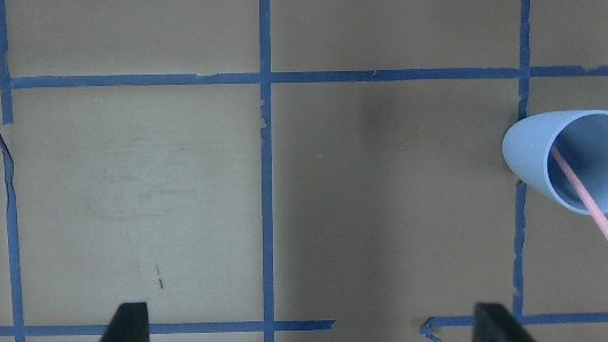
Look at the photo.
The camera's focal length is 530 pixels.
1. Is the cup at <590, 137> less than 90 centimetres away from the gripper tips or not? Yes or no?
Yes.
